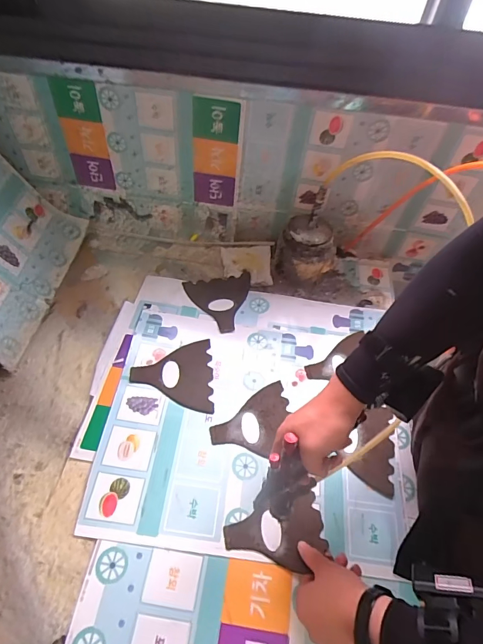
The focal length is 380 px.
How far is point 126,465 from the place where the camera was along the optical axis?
55.0 centimetres

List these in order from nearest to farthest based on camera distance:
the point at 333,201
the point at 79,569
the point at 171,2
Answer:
1. the point at 79,569
2. the point at 171,2
3. the point at 333,201

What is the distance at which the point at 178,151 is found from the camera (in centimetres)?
69.7

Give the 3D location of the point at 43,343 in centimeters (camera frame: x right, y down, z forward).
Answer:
(-34.6, 3.7, 66.3)

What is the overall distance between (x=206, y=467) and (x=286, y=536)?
0.14m

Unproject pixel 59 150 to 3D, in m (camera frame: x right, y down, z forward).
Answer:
(-0.344, -0.324, 0.719)

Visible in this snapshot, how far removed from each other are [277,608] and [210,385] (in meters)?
0.32

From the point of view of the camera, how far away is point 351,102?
596 mm

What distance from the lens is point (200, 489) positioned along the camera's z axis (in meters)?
0.55

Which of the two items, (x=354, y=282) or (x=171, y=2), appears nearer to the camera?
(x=171, y=2)

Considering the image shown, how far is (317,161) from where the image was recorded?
686 mm

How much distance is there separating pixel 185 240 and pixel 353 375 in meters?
0.54

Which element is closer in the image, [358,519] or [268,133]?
[358,519]

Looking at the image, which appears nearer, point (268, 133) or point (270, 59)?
point (270, 59)

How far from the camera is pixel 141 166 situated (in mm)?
729

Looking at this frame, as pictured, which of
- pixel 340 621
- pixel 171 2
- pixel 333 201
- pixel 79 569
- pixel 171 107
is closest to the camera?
pixel 340 621

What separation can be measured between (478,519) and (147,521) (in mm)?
398

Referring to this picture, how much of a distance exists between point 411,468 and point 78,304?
63.7 centimetres

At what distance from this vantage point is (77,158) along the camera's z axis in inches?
28.72

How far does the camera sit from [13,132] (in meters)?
0.70

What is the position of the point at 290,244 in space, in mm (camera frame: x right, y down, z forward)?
(91, -145, 709)

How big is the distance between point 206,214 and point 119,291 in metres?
0.24

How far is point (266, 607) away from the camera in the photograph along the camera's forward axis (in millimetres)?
477
